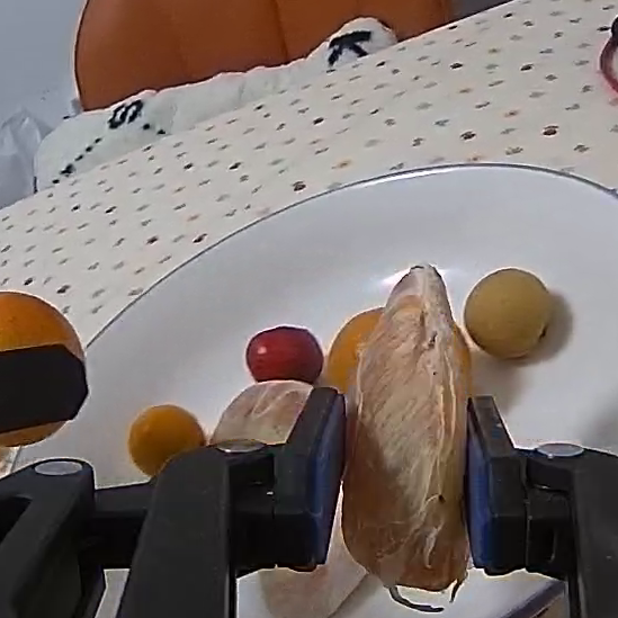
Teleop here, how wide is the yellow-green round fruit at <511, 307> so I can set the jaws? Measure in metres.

0.024 m.

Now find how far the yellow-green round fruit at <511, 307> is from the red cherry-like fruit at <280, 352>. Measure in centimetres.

7.5 cm.

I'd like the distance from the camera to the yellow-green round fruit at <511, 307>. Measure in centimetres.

24.2 cm.

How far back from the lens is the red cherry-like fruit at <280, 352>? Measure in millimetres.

263 mm.

